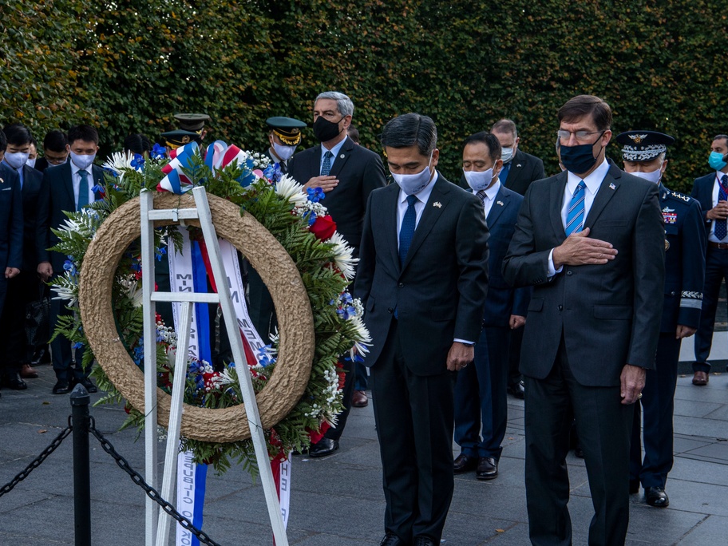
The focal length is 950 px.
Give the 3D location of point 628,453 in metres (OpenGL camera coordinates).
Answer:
(1.20, -0.82, -4.29)

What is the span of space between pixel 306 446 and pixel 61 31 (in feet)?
25.7

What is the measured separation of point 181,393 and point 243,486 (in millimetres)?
2131

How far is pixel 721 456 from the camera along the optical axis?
22.5 ft

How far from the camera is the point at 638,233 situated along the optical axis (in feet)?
13.9

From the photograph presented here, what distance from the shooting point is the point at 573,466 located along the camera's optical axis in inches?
252

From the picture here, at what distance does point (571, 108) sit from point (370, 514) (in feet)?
8.04

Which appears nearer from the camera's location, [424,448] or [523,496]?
[424,448]

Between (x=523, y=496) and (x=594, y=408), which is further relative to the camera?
(x=523, y=496)

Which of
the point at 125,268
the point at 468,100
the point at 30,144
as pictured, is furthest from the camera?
the point at 468,100

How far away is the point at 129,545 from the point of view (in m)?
4.69

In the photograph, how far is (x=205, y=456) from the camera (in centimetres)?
387

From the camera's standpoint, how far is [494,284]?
21.1 ft

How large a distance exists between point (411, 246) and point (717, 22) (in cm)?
1528

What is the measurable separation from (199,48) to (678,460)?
886 cm

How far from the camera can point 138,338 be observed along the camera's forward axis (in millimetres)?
4084

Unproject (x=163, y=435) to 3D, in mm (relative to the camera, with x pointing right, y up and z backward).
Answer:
(-868, -702, -4081)

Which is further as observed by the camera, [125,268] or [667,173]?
[667,173]

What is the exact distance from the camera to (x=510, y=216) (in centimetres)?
633

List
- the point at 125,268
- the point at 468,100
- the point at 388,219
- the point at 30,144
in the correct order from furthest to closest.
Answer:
1. the point at 468,100
2. the point at 30,144
3. the point at 388,219
4. the point at 125,268

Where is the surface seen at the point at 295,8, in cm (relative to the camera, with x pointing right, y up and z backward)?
(-107, 415, -1484)

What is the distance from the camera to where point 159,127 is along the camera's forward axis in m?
12.8

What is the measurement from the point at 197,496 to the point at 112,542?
0.92 m
